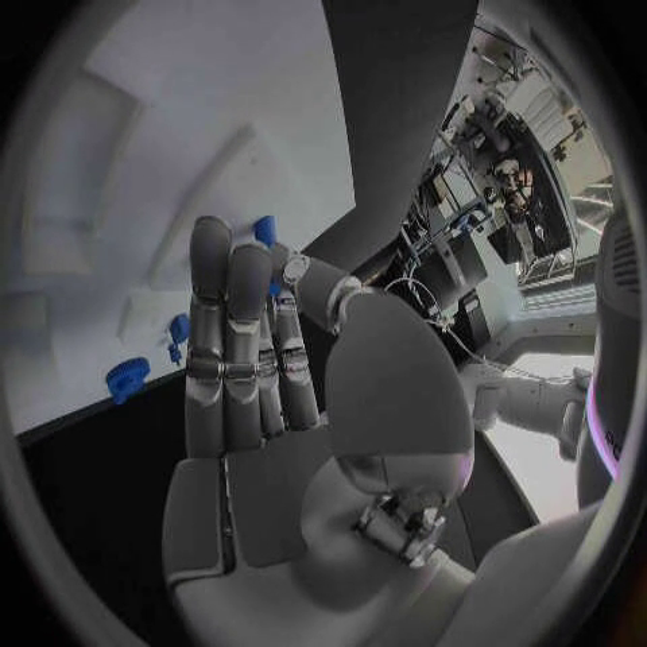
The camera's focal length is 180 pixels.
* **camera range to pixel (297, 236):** 19 cm
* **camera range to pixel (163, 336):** 17 cm
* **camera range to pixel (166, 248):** 9 cm
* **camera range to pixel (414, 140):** 14 cm
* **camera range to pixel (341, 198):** 18 cm
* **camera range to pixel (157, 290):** 11 cm
